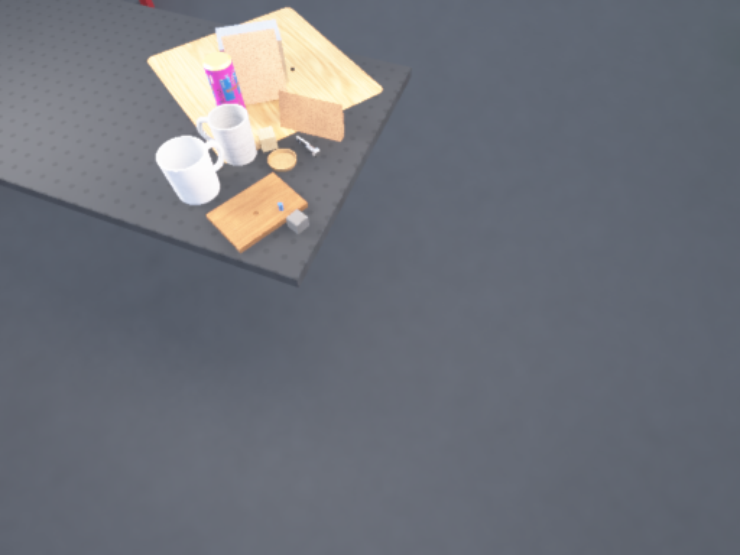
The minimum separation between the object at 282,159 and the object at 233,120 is 1.2 inches.
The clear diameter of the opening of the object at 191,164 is 3.1 inches.
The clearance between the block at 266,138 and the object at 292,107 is 1.4 inches.
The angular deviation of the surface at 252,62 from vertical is 23 degrees.
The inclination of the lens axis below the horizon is 60 degrees.
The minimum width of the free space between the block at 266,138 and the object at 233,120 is 0.4 inches.
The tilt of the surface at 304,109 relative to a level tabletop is 75 degrees.
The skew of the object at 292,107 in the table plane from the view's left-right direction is 19 degrees.
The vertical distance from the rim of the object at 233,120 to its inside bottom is 3.1 inches.
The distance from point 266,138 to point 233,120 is 2.7 inches.
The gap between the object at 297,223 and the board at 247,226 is 0.3 inches.
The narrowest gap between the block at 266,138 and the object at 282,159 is 0.5 inches.
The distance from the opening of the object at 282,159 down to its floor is 0.3 inches.
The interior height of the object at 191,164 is 3.4 inches.
